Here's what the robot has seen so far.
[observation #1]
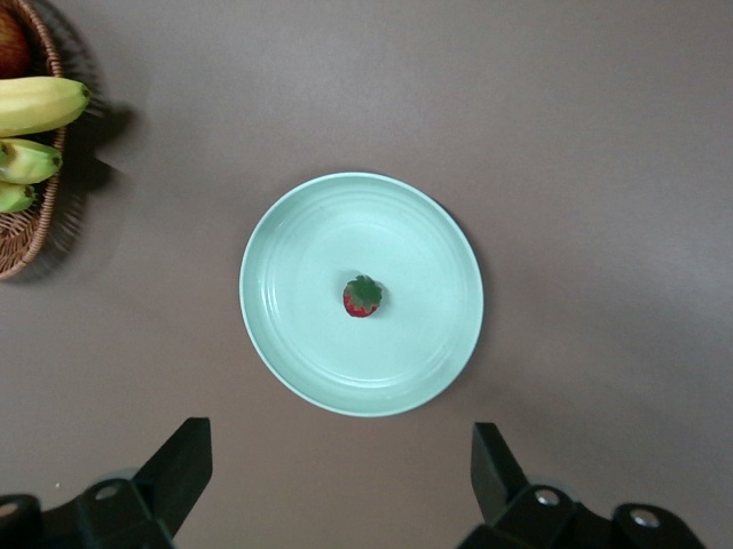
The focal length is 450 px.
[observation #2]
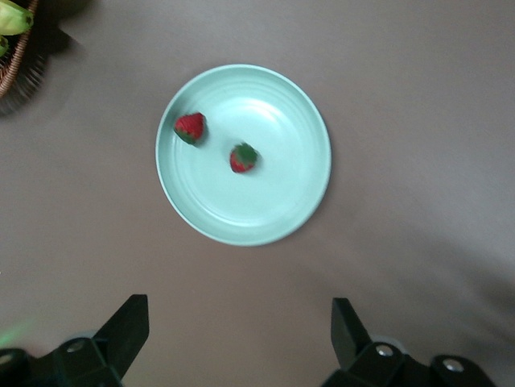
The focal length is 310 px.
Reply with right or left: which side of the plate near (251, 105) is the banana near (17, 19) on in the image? Left
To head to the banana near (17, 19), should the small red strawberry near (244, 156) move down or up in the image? Up
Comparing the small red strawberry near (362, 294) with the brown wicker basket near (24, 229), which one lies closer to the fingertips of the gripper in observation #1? The small red strawberry
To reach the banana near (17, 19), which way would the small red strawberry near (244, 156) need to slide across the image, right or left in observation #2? Left
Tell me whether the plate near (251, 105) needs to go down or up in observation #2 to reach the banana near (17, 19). Up
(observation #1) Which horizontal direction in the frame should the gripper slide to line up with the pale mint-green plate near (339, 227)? Left
